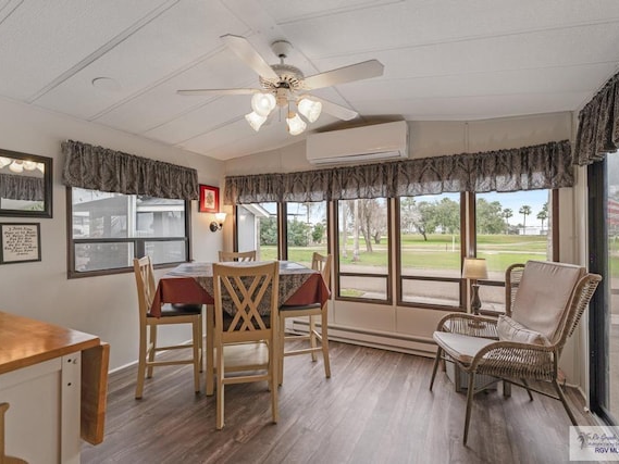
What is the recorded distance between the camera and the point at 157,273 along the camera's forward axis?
3631mm

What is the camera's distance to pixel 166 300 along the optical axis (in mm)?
2530

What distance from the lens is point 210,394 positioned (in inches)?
104

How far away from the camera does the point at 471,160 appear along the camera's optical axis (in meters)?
3.27

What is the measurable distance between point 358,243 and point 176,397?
8.16ft

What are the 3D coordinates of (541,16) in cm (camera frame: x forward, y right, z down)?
(170, 118, -110)

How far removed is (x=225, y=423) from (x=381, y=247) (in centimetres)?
245

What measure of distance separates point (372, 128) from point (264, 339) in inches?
93.7

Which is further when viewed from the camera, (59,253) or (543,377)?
(59,253)

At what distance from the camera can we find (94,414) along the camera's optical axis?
1.11 metres

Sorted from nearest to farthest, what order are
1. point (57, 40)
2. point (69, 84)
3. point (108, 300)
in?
point (57, 40) → point (69, 84) → point (108, 300)

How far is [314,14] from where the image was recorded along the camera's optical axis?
181cm

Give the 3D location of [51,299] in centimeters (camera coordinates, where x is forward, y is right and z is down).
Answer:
(264, -212, 55)

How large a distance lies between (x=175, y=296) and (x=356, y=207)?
2.34m

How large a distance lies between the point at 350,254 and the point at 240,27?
2.76 m

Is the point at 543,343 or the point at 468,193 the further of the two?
the point at 468,193

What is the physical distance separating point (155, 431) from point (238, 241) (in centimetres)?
274

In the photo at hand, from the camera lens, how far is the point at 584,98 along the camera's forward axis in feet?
8.48

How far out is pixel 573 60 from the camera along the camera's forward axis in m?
2.05

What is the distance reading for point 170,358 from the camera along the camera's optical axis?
11.2 ft

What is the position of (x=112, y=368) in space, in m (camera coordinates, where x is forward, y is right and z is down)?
(3.06, -1.86, 1.30)

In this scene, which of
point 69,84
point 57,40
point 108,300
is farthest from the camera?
point 108,300

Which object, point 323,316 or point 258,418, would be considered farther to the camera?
point 323,316
